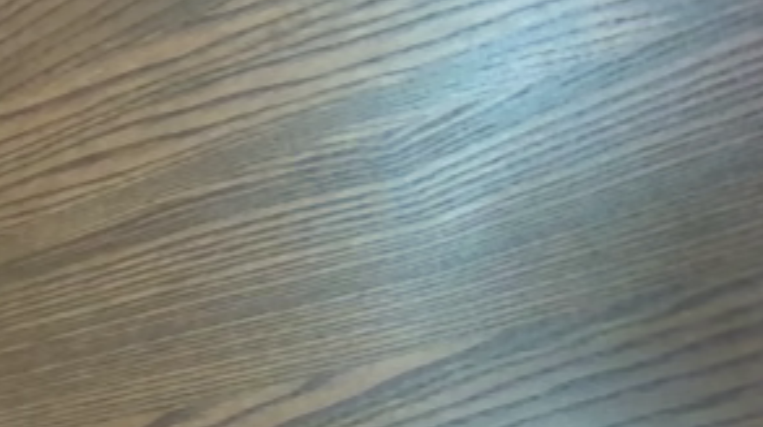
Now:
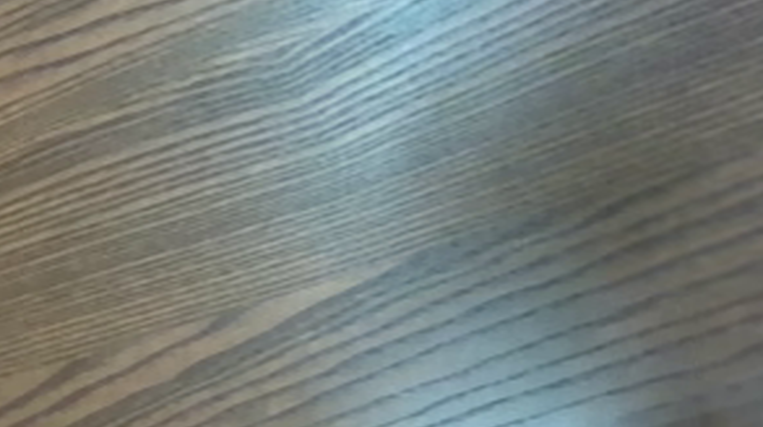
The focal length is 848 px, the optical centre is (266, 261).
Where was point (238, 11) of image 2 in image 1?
[349, 96]
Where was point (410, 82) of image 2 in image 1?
[507, 168]
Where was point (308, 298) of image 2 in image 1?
[398, 366]
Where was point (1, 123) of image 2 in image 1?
[124, 186]
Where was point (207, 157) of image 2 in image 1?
[311, 227]
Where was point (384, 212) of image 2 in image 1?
[476, 288]
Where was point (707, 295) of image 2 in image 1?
out of view
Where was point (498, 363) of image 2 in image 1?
out of view
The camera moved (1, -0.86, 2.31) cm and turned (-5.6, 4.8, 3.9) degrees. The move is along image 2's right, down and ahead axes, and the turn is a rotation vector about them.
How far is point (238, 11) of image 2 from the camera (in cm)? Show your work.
In image 1: (349, 96)
Lens distortion: small
With the camera's turn undone = (349, 96) rotated by (5.6, -4.8, -3.9) degrees = (264, 6)
Disparity in x = 264 - 238 = 26 px
Pixels from centre = 264 - 266 = -2 px
Depth = (focal length * move right - pixels from centre * move ahead) / disparity = (848 * 1 - (-2) * 2.31) / 26 = (848 - (-4.62)) / 26 = 852.62 / 26 = 32.8 cm
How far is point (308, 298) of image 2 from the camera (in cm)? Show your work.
In image 1: (398, 366)
Lens distortion: small
With the camera's turn undone = (398, 366) rotated by (5.6, -4.8, -3.9) degrees = (329, 275)
Disparity in y = 275 - 298 = -23 px
Pixels from centre = 275 - 261 = 14 px
Depth = (focal length * move down - pixels from centre * move ahead) / disparity = (848 * (-0.86) - 14 * 2.31) / (-23) = (-729.28 - 32.34) / (-23) = -761.62 / (-23) = 33.1 cm
